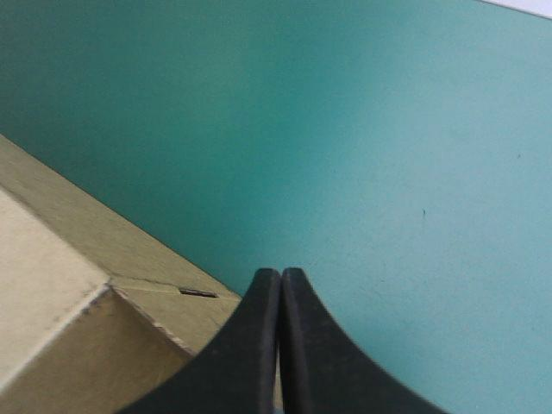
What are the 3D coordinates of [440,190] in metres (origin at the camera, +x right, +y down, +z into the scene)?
(0.138, 0.003, 0.357)

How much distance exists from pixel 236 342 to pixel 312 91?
35.6cm

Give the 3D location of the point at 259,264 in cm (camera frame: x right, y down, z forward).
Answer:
(-1.4, 6.6, 36.3)

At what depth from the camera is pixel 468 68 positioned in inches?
15.39

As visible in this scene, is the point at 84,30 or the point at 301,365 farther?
the point at 84,30

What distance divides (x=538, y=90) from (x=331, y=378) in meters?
0.389

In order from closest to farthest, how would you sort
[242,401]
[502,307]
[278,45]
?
[242,401] < [502,307] < [278,45]

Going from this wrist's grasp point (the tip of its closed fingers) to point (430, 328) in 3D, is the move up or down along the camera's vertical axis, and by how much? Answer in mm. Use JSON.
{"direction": "down", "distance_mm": 74}

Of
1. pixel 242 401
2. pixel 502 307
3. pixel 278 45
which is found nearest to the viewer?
pixel 242 401

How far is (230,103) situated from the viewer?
425 mm

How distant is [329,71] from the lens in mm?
417

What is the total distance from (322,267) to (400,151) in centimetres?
12.4

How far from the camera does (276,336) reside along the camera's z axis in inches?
3.84

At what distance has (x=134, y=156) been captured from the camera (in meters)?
0.425

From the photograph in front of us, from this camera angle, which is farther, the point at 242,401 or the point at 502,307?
the point at 502,307

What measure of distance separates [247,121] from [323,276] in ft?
0.546

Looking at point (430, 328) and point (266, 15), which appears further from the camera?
point (266, 15)

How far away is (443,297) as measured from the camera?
32.8 cm

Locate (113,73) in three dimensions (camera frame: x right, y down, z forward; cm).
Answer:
(-17.6, -12.3, 46.7)

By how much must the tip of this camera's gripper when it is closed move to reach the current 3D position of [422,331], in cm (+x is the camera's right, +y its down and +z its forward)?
(10.9, 7.6, 19.9)

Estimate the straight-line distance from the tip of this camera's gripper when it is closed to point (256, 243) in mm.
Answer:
249

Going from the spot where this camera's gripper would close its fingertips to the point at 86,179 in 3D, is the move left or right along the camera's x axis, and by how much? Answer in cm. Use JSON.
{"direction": "left", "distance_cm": 18.9}

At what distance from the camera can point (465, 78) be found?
388mm

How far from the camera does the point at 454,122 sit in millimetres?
376

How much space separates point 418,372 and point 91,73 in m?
0.431

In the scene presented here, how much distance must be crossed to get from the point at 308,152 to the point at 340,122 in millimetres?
41

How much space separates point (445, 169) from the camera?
362 millimetres
